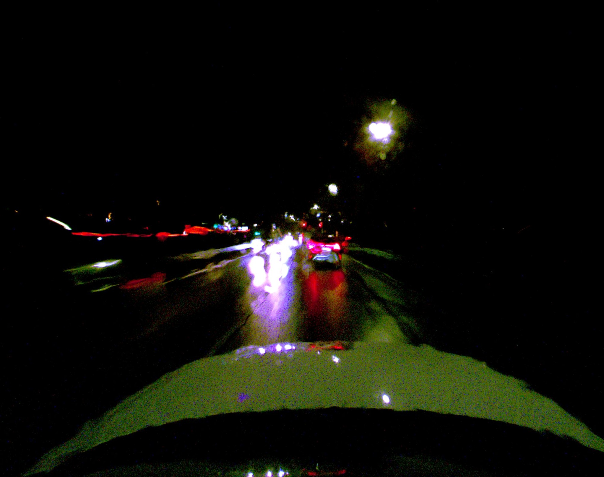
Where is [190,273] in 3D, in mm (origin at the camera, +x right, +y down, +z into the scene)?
(-4488, 1395, 12048)

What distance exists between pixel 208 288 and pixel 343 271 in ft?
21.4

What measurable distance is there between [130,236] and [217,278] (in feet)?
32.2

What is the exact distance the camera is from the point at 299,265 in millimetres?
13247

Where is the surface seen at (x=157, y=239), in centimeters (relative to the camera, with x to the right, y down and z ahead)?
(-905, 9, 1898)

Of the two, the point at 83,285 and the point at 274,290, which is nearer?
the point at 83,285

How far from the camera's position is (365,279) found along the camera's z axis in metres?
9.37

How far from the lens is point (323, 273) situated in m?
13.3

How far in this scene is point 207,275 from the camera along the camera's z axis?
11.5m

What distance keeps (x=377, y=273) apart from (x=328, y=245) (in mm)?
3178

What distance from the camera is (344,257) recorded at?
13.3 m

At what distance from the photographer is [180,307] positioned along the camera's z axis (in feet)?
20.8

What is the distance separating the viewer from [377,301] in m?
6.68

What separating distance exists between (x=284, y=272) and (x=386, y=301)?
6008 mm

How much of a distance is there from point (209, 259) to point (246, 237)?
36.3 meters

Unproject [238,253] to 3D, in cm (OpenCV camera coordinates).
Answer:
(-495, 113, 2315)

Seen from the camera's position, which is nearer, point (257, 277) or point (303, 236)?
point (257, 277)

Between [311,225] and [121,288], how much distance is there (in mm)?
30075

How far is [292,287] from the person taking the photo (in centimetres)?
830

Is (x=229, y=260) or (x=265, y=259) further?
(x=265, y=259)

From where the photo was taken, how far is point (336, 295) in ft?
23.5

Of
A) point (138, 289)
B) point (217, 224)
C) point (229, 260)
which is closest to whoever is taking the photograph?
point (138, 289)

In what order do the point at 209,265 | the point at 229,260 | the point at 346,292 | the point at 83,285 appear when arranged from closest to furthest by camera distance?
the point at 83,285
the point at 346,292
the point at 209,265
the point at 229,260
